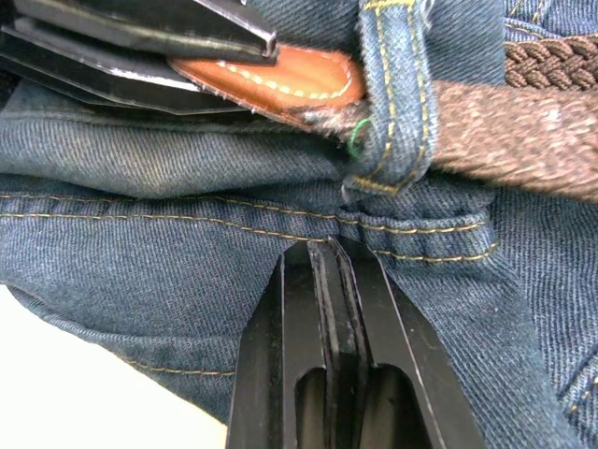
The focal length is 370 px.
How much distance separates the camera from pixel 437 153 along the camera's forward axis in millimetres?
72

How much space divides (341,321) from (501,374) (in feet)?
0.137

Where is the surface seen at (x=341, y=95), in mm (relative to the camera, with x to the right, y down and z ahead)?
(8, -25, 73)

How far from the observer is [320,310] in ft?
0.217

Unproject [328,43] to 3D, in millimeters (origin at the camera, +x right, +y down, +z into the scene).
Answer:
(6, -39, 80)

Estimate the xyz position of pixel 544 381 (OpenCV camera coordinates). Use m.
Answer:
(0.053, 0.035, 0.079)

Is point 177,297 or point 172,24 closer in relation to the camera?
point 172,24

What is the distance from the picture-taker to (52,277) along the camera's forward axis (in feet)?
0.318

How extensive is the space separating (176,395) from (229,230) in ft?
0.149

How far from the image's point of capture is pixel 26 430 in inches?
3.82

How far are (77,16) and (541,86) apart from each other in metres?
0.103

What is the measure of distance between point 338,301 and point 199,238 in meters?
0.047

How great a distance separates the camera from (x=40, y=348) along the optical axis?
0.101 meters

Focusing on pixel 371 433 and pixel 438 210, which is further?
pixel 438 210

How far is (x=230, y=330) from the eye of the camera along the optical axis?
3.66 inches

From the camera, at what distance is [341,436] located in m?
0.065

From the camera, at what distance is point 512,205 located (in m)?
0.097

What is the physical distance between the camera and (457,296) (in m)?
0.088

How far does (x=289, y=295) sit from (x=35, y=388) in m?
0.084

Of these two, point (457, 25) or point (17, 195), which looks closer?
point (457, 25)
